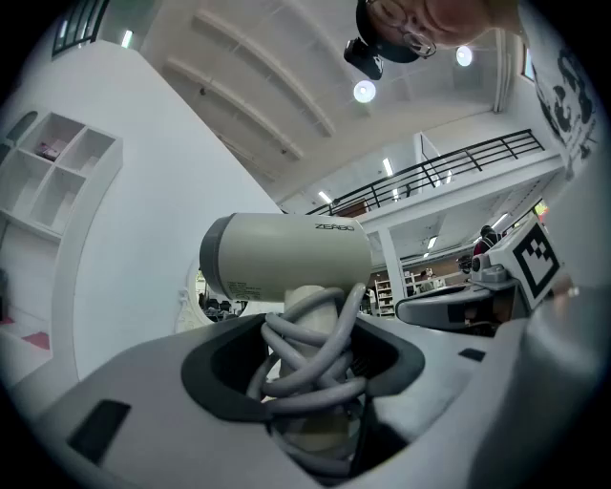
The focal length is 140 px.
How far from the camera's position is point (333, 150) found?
14.122 ft

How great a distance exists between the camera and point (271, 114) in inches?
138.35

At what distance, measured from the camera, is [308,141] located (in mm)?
4417

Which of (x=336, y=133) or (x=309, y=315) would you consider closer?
(x=309, y=315)

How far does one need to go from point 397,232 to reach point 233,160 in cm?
334.7

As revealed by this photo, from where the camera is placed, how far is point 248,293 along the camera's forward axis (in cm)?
10.4

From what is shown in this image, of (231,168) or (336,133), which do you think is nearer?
(231,168)

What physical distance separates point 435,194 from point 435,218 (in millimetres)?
583

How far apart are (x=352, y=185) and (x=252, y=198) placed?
488.2 cm

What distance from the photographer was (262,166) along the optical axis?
486.9 centimetres

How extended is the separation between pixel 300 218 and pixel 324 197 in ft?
19.308

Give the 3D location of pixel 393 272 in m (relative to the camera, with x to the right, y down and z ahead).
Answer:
(1.712, 0.544, 2.511)

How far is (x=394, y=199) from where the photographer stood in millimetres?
3270

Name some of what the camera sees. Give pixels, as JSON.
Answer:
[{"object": "grey cord", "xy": [313, 355]}]

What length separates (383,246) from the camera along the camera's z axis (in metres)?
2.735

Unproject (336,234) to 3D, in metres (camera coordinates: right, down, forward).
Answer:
(0.023, -0.008, 0.105)

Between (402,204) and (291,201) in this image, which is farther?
(291,201)

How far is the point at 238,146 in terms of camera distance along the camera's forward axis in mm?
4061
